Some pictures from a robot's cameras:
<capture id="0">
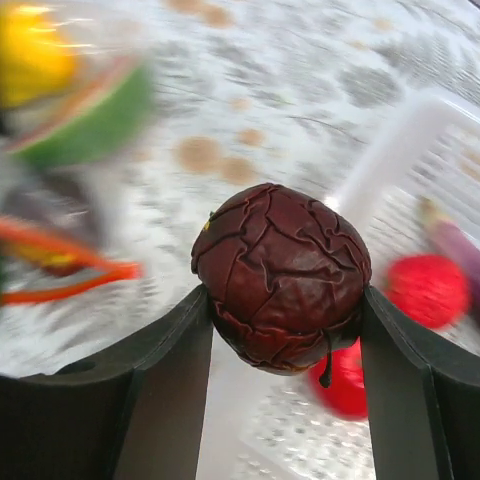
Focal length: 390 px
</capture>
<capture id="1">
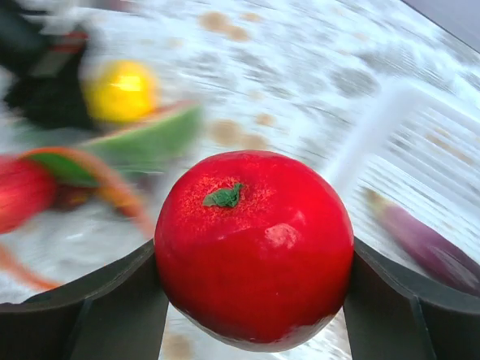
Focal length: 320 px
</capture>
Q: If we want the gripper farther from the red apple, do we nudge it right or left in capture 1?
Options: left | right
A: right
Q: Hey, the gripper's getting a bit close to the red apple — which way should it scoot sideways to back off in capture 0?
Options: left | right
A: left
